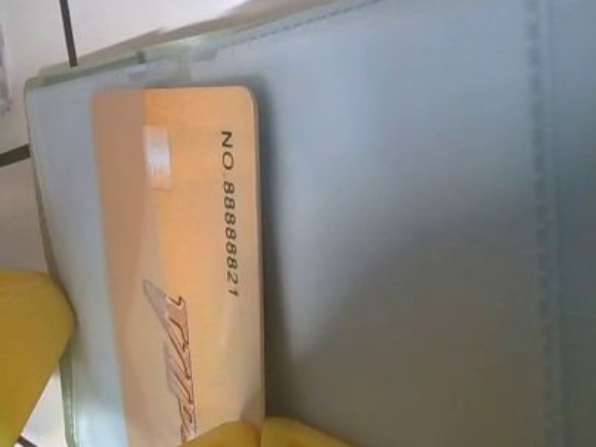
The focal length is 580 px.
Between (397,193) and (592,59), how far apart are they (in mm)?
25

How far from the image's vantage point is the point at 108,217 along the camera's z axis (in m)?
0.12

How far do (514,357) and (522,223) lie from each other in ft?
0.05

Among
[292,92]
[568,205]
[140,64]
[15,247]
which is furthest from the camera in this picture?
[15,247]

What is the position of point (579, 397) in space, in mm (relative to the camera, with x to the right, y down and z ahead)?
(29, 18, 63)

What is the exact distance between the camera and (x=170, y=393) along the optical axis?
111 millimetres

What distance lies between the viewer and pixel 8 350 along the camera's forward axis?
0.13 metres

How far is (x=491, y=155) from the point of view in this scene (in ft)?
0.21

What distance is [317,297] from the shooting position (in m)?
0.09

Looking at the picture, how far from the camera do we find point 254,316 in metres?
0.09

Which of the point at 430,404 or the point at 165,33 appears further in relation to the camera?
the point at 165,33

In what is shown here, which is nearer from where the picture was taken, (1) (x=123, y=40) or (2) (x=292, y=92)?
(2) (x=292, y=92)

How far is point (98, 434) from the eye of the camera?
146 millimetres

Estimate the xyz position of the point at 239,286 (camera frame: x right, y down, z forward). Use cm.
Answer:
(-0.9, 1.0, 9.1)

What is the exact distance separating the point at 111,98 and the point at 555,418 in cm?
9.0

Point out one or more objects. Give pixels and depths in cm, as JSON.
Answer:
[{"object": "card", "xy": [174, 264], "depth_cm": 10.3}]

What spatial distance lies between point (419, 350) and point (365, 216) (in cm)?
1.8

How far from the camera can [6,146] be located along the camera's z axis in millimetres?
170
